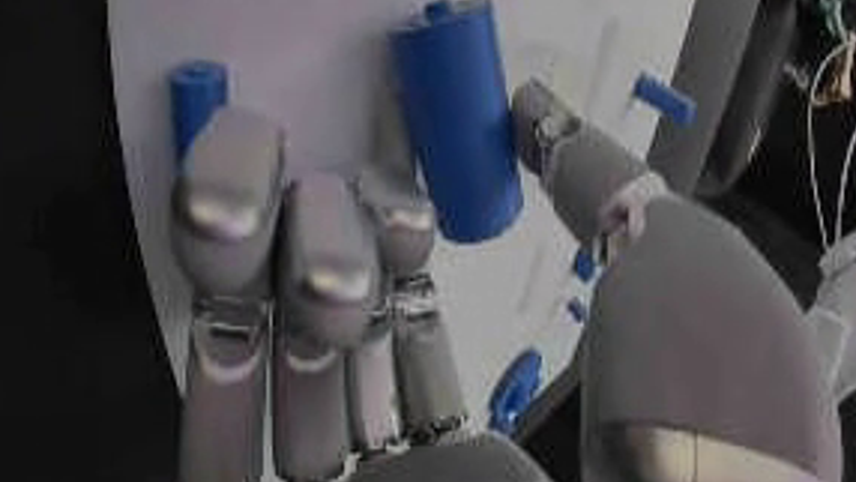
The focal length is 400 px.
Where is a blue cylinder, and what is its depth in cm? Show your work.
Pixel: (456, 115)
Edges: (408, 130), (509, 114)
Apparent span = sqrt((509 - 408)**2 + (130 - 114)**2) = 102 px
Actual span ~ 3.2 cm
Distance = focal length * actual span / apparent span = 400 * 3.2 / 102 = 12.5 cm
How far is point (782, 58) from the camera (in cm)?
118.5
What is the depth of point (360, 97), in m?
0.124
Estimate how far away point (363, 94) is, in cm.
12.3
